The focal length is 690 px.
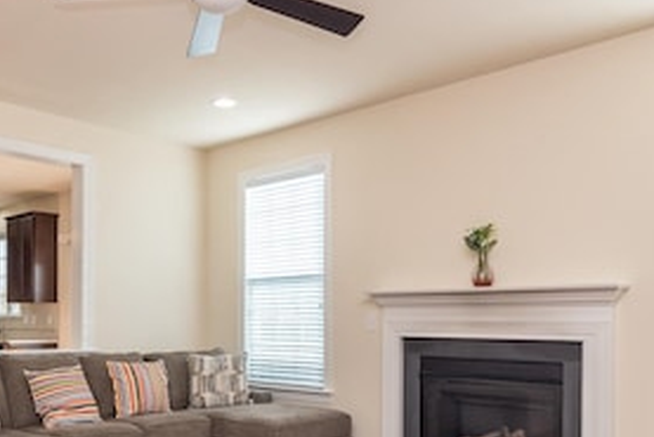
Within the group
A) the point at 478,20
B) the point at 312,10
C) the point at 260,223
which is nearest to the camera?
the point at 312,10

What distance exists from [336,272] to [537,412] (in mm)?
1779

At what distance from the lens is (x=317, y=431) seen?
458 centimetres

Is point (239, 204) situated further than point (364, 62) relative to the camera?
Yes

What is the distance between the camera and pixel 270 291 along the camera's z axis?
18.9ft

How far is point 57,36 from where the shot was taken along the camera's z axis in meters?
3.87

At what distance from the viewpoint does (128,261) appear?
564 cm

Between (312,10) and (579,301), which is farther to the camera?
(579,301)

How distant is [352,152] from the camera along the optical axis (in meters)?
5.34

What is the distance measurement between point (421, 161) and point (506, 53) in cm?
91

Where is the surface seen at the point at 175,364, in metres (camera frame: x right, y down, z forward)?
(-1.16, 1.12, 5.10)

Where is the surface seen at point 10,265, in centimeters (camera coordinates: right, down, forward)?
(-382, 57, 804)

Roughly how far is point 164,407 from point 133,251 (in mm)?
1529

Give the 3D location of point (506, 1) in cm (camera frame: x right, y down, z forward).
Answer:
(85, -102, 366)

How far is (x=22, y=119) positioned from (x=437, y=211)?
3066 millimetres

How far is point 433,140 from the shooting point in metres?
4.90

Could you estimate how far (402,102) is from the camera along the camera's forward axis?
5098 mm

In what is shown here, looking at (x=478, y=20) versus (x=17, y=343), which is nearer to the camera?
(x=478, y=20)

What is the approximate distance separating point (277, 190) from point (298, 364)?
1.45 meters

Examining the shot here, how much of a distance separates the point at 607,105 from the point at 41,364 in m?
3.79

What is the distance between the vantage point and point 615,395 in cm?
391

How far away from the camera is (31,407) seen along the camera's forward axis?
4.18 metres

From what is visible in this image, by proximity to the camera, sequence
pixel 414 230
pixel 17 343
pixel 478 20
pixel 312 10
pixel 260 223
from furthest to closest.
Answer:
pixel 17 343, pixel 260 223, pixel 414 230, pixel 478 20, pixel 312 10
